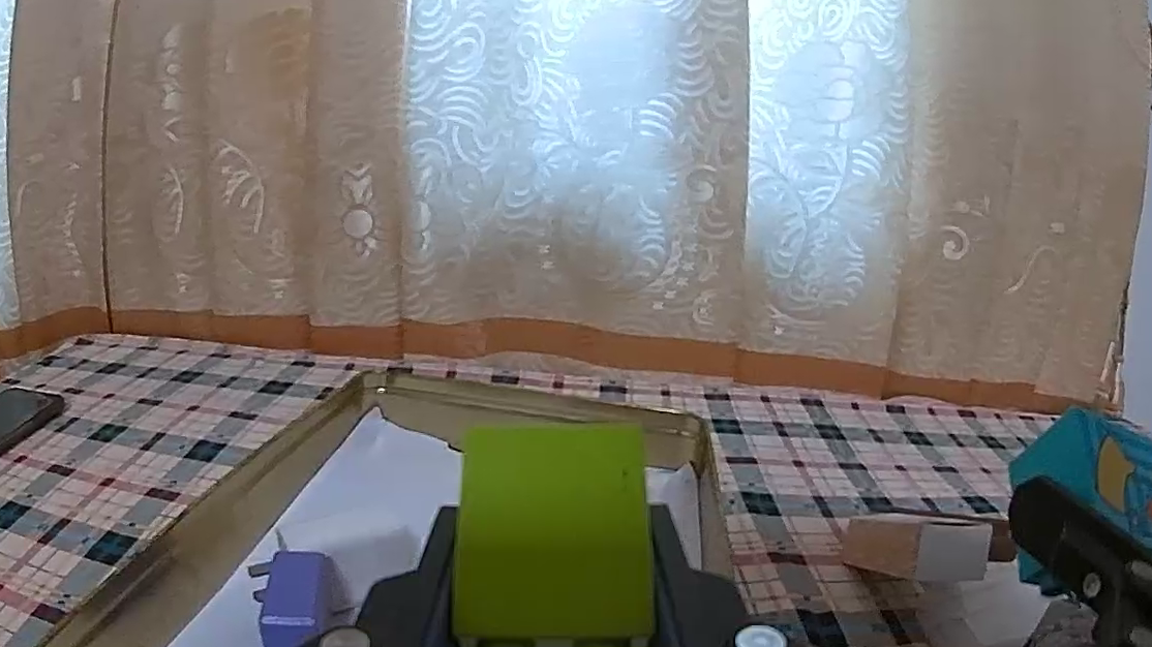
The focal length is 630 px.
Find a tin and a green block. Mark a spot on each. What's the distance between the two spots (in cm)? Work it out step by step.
Tin: pixel (178, 537), depth ≈ 19.6 cm
Green block: pixel (555, 537), depth ≈ 9.6 cm
Gap across the image ≈ 14.2 cm
Depth gap = 19.6 − 9.6 = 10.0 cm
Distance = √(gap across the image² + depth gap²) = √(14.2² + 10.0²) = 17.4 cm
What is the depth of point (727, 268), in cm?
49.2
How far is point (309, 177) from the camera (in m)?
0.47
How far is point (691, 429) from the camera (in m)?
0.33
